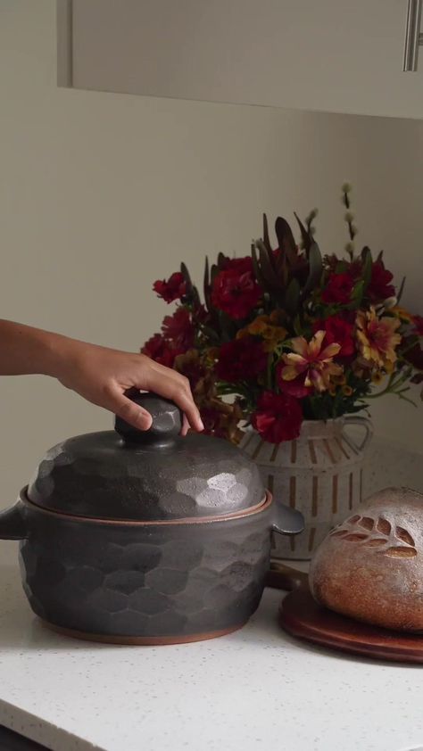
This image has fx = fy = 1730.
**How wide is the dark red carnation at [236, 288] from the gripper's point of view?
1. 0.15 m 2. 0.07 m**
2. 0.07 m

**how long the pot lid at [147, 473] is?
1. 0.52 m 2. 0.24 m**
2. 0.24 m

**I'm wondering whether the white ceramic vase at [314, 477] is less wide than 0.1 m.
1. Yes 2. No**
2. No

